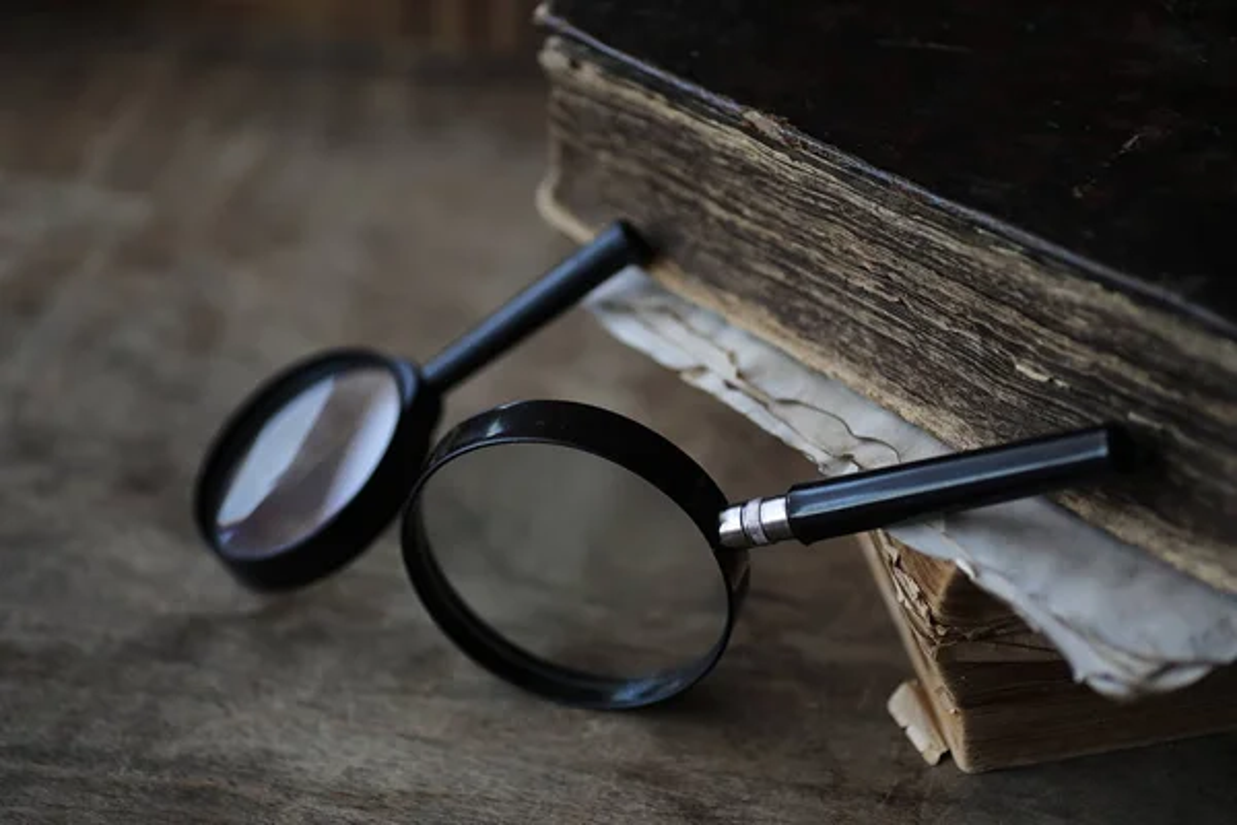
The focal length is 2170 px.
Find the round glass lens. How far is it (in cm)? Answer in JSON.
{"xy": [576, 559], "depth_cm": 55.4}
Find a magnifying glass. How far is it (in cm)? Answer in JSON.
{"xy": [650, 543], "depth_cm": 54.5}
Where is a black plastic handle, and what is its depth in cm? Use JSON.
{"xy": [951, 483], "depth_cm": 43.8}
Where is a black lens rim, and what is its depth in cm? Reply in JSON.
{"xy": [615, 450], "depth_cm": 46.0}
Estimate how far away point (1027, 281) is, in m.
0.439
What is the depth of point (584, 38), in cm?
50.9
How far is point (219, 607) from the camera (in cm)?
53.8
